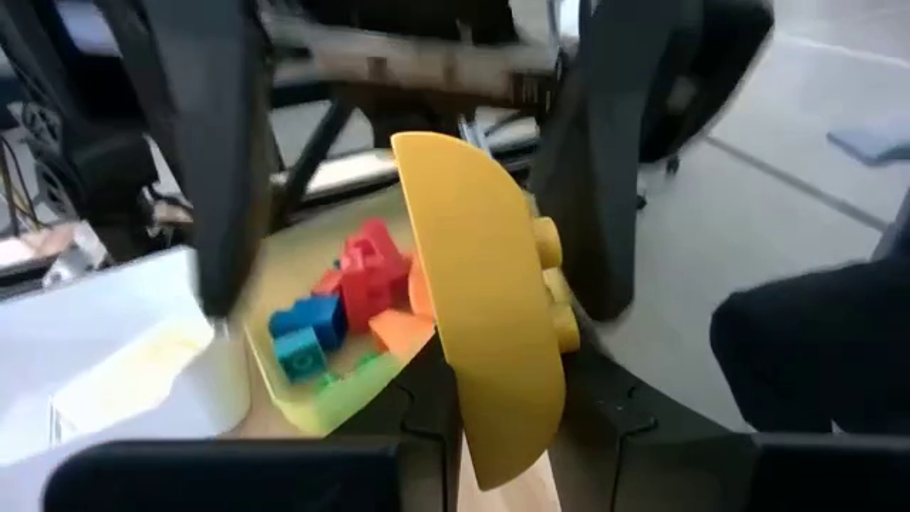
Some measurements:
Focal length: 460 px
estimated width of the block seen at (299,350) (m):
0.03
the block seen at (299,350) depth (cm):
34
